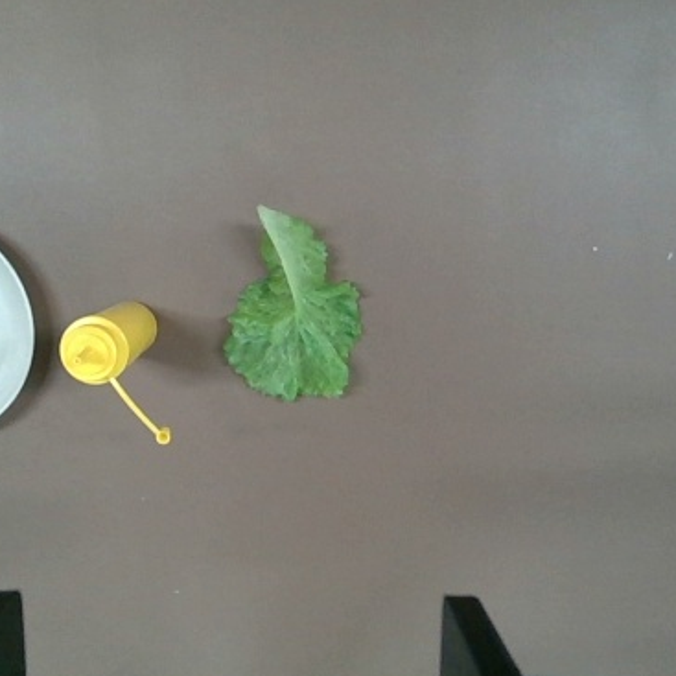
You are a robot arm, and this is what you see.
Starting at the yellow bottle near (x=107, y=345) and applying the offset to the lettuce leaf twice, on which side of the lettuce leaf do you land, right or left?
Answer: Right.
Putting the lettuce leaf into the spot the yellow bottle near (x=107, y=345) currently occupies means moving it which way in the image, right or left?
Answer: Left.
